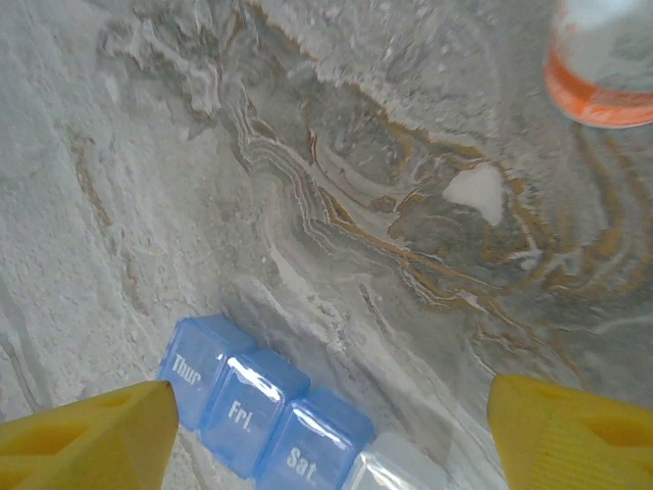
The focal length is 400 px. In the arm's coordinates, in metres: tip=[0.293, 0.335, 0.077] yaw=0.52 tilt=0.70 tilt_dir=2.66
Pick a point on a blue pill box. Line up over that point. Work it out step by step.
Blue pill box: pixel (259, 382)
Spot straight below the gripper: (397, 359)
Gap right in the picture ≈ -0.046 m
Gap up in the picture ≈ -0.007 m
Picture right, in the arm's axes = (cos(yaw), sin(yaw)) = (cos(0.52), sin(0.52)) = (0.868, 0.497)
Picture up, in the arm's axes = (-sin(yaw), cos(yaw)) = (-0.497, 0.868)
Move = gap right · picture right + gap up · picture up = -0.046 · (0.868, 0.497) + (-0.007) · (-0.497, 0.868) = (-0.036, -0.029) m
New position = tip + move = (0.293, 0.335) + (-0.036, -0.029) = (0.257, 0.306) m
Length of the move = √((-0.036)² + (-0.029)²) = 0.046 m
Lined up to begin with (within 0.02 m)? 0.046 ≥ 0.02, so no
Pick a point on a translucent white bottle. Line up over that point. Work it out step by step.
Translucent white bottle: pixel (599, 56)
Spot straight below the gripper: (397, 359)
Gap right in the picture ≈ 0.061 m
Gap up in the picture ≈ 0.074 m
Picture right, in the arm's axes = (cos(yaw), sin(yaw)) = (cos(0.52), sin(0.52)) = (0.868, 0.497)
Picture up, in the arm's axes = (-sin(yaw), cos(yaw)) = (-0.497, 0.868)
Move = gap right · picture right + gap up · picture up = 0.061 · (0.868, 0.497) + 0.074 · (-0.497, 0.868) = (0.016, 0.095) m
New position = tip + move = (0.293, 0.335) + (0.016, 0.095) = (0.309, 0.430) m
Length of the move = √(0.016² + 0.095²) = 0.096 m
Lined up to begin with (within 0.02 m)? 0.096 ≥ 0.02, so no
